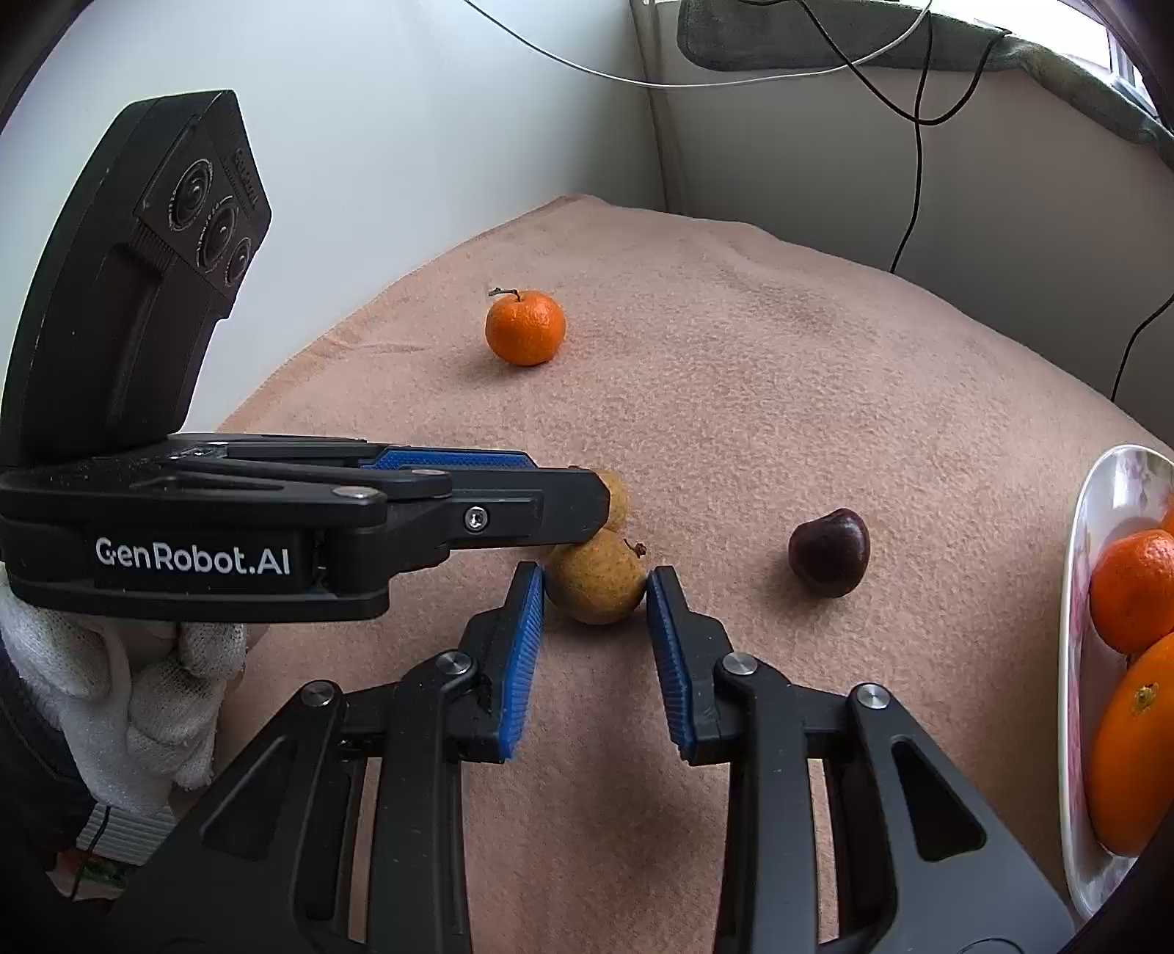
- Not the length, the width: how wide is the loose mandarin?
- 37mm.
- Between the dark cherry and the loose mandarin, what's closest to the camera?
- The dark cherry.
- If you measured straight from the dark cherry at (829, 551) to the loose mandarin at (525, 326) with a ruler, what would you get?
- 149mm.
